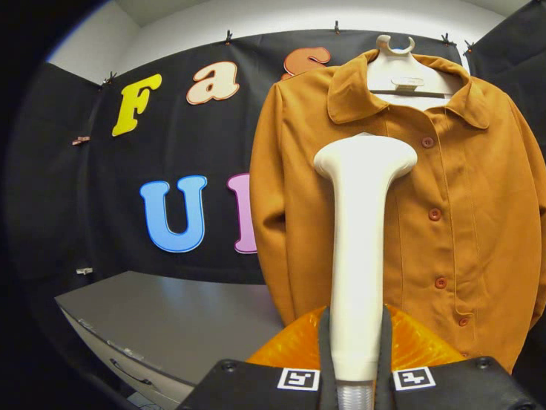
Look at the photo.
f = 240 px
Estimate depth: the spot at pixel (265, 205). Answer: It's 0.310 metres away.
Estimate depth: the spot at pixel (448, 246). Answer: It's 0.231 metres away.
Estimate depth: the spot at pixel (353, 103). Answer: It's 0.271 metres away.
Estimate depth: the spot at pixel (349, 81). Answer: It's 0.273 metres away.
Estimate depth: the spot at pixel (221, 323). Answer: It's 0.313 metres away.
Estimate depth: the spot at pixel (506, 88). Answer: It's 0.505 metres away.
